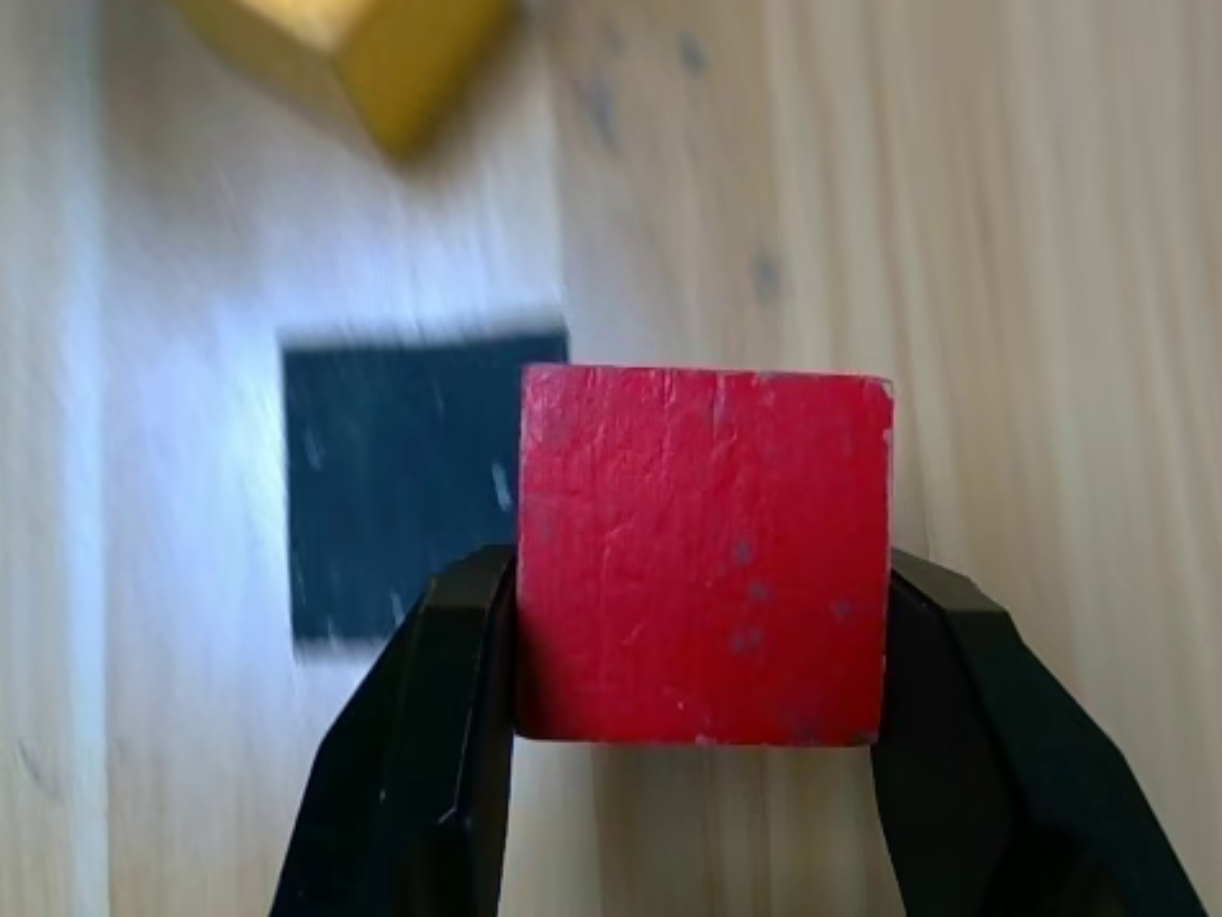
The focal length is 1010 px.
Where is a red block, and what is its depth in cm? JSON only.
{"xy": [704, 556], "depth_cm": 11.3}
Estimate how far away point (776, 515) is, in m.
0.113
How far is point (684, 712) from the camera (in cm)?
11.3
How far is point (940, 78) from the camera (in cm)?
18.0
